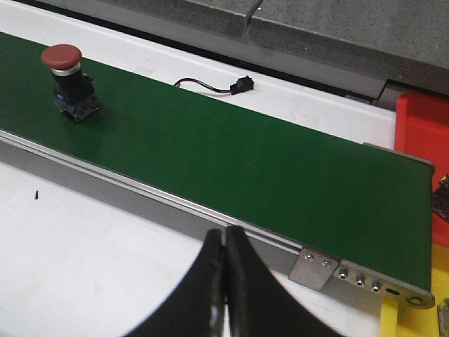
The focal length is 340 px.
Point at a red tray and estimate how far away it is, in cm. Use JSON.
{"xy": [421, 136], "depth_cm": 50.3}
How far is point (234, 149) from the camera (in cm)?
37.6
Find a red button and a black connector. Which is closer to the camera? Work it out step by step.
Red button: pixel (59, 56), depth: about 33.3 cm
Black connector: pixel (243, 84), depth: about 54.4 cm
Depths: 33.3 < 54.4
Answer: red button
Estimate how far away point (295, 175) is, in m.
0.358
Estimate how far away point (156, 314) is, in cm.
6.8
